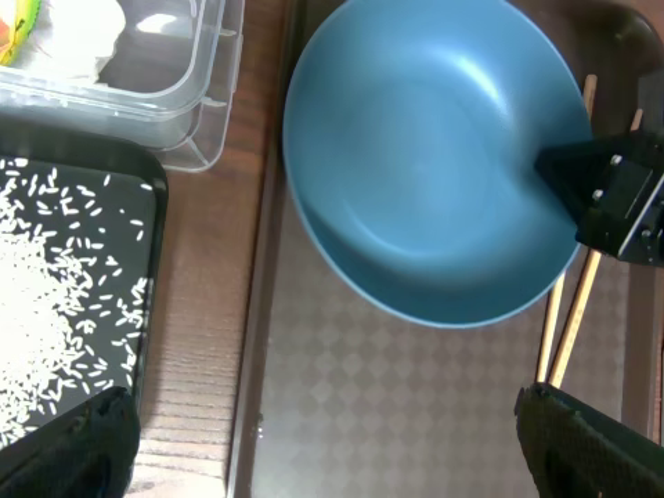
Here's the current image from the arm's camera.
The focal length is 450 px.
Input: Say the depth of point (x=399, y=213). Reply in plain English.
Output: That's 0.298 m.
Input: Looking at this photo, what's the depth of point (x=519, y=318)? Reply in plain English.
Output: It's about 0.319 m away.
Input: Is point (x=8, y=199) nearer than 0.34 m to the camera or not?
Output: Yes.
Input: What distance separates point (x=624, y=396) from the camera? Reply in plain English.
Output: Looks like 0.338 m.
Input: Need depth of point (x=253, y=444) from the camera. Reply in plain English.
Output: Roughly 0.265 m from the viewpoint.
